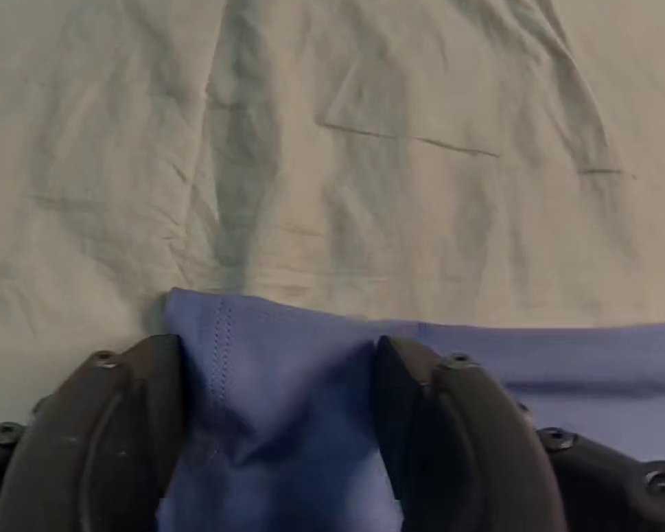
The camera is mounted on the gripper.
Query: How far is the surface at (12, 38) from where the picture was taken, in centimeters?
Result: 11.5
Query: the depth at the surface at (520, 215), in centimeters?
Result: 14.5
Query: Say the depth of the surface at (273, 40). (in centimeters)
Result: 14.0
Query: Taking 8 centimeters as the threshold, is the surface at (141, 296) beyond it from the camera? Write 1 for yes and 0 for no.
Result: 1
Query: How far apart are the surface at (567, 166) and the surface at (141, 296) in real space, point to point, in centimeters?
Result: 18.6
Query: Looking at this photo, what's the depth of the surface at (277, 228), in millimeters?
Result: 122
